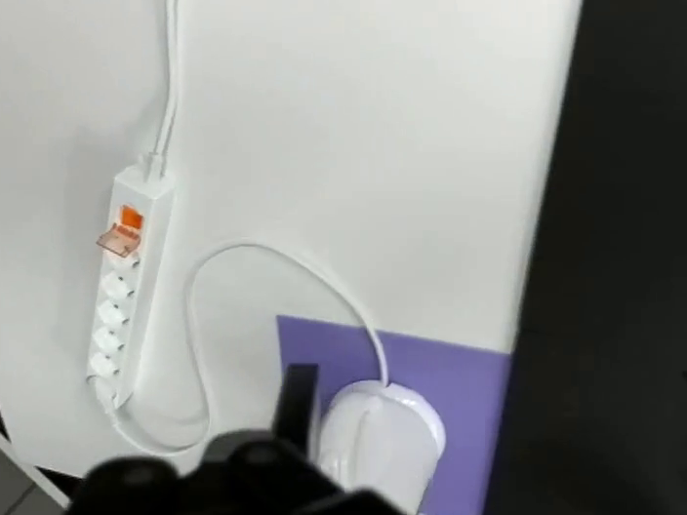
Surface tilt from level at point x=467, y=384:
1 deg
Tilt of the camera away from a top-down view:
35 deg
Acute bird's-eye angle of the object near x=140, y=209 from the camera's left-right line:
73 deg
